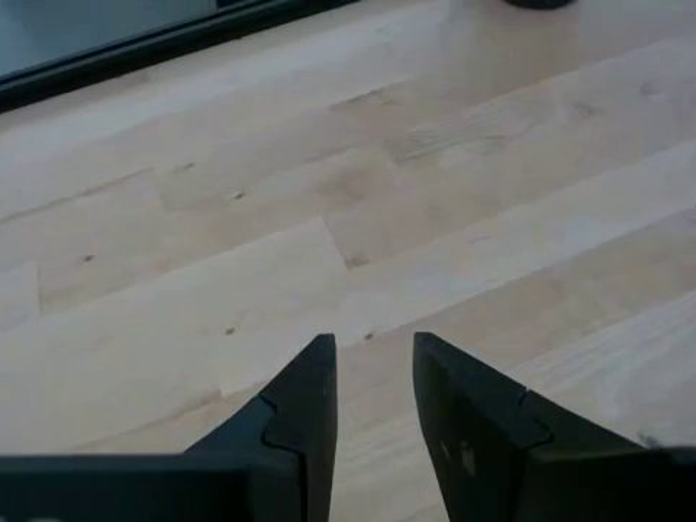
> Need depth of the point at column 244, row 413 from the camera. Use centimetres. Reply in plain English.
The point at column 244, row 413 sits about 6.7 centimeters away.
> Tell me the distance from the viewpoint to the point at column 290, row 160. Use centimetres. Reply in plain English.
Approximately 35.3 centimeters.
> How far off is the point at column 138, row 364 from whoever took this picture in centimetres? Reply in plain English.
It's roughly 28.0 centimeters from the lens.
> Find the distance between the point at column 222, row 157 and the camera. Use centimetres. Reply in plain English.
35.7 centimeters from the camera.
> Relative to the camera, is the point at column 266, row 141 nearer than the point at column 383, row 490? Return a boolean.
false
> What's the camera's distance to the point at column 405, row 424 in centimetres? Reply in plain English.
Maybe 26.0 centimeters.
